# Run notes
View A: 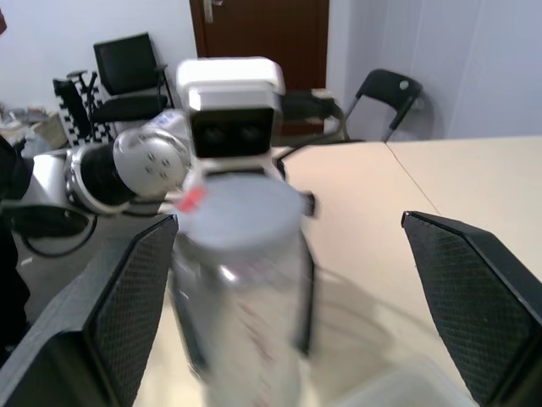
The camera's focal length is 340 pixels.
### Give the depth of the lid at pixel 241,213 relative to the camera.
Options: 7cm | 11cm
11cm

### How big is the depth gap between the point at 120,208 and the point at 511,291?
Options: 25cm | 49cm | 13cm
25cm

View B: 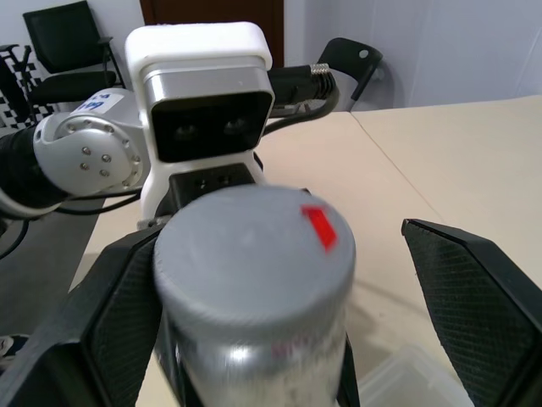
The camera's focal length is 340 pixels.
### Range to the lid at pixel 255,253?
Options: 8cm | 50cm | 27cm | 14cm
8cm

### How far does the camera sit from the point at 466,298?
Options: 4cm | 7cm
7cm

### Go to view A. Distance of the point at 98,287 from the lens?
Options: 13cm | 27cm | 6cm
6cm

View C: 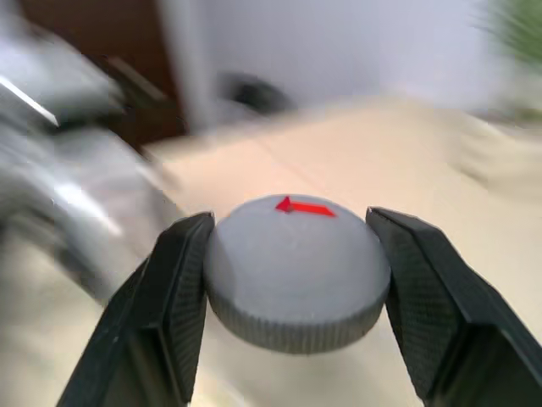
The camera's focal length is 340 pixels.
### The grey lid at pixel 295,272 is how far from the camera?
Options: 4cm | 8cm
8cm

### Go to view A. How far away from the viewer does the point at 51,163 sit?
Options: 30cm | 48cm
30cm

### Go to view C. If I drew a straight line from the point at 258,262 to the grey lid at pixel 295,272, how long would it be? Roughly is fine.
1cm

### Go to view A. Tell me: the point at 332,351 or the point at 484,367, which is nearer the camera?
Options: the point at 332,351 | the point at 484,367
the point at 484,367

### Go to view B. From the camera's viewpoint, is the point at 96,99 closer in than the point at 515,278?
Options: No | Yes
No

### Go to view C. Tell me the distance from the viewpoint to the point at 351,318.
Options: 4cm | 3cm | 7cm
7cm

